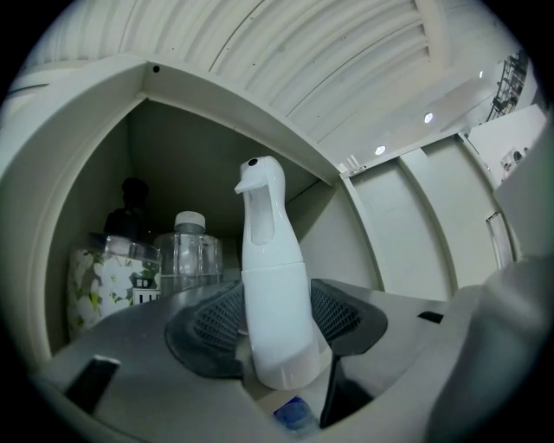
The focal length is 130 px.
> Out of the surface at (316, 224) and the surface at (358, 213), which is closer in?
A. the surface at (316, 224) B. the surface at (358, 213)
B.
> Could you tell me how far apart the surface at (397, 194) and the surface at (316, 224) really are?
A. 0.14m B. 0.20m
A.
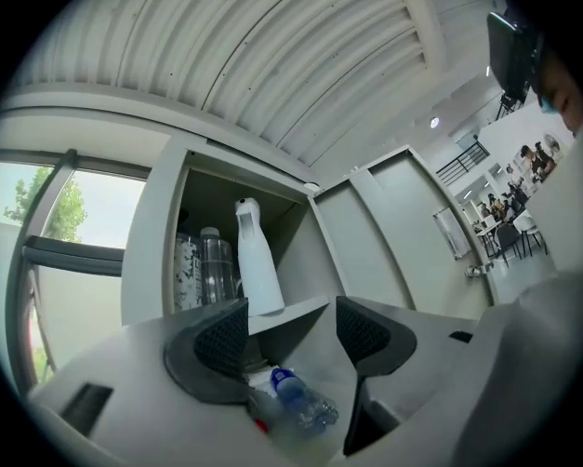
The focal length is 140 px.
> Out of the surface at (209, 192) and the surface at (313, 126), which is closer in?
A. the surface at (209, 192) B. the surface at (313, 126)
A.
> Could you tell me how far apart the surface at (234, 314) and the surface at (366, 203) really are?
A. 0.27m B. 0.16m
A.
